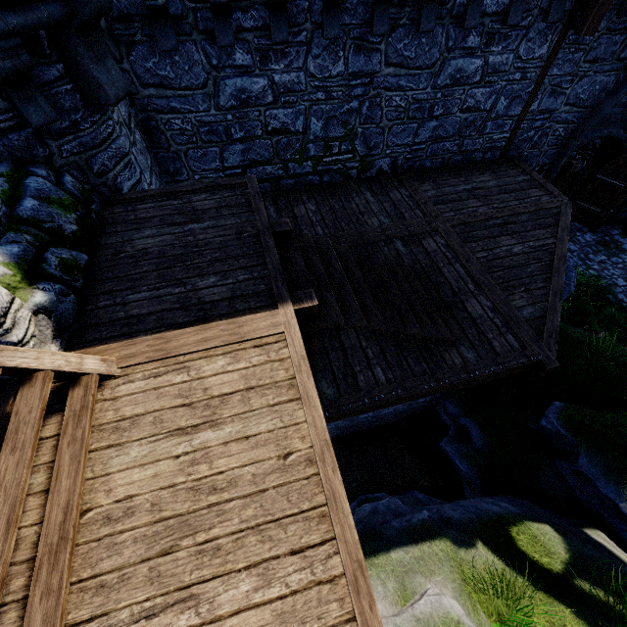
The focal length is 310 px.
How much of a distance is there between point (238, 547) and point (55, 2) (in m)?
5.72

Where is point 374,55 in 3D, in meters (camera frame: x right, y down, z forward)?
(1.29, -5.42, 6.59)

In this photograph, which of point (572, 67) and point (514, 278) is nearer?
point (514, 278)

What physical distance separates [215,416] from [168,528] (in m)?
0.88

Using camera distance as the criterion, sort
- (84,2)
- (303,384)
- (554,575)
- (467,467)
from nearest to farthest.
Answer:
(303,384)
(84,2)
(554,575)
(467,467)

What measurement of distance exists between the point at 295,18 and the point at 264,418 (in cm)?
706

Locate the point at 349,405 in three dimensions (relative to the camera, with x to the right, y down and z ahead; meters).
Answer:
(0.57, 1.47, 5.04)

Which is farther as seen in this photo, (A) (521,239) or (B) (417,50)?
(A) (521,239)

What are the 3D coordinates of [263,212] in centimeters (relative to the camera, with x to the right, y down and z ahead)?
(-75, -151, 466)

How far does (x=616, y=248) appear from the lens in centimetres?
1295

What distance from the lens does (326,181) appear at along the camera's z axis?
8.66 meters

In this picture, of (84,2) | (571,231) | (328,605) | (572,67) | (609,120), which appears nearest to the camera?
(328,605)

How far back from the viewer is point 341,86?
6891 mm

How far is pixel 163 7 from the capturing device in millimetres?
5016

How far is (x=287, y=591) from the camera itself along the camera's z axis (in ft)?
7.27

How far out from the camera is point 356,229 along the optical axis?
24.7 feet

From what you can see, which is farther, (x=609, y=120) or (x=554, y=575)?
(x=609, y=120)

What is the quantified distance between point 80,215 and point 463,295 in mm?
6615

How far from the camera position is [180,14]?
5.37m

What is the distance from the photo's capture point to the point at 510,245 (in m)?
7.33

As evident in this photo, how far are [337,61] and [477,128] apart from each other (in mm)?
4497

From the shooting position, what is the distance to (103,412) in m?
2.94

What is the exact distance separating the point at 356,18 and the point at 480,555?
30.6 feet
